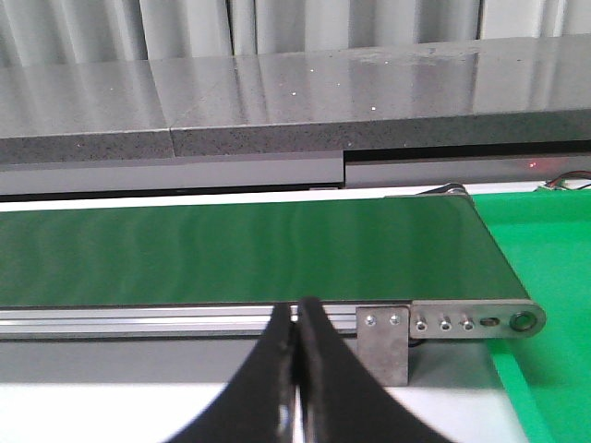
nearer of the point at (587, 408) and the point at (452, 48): The point at (587, 408)
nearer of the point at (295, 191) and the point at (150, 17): The point at (295, 191)
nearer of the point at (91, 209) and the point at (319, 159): The point at (91, 209)
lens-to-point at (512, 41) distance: 1.02 meters
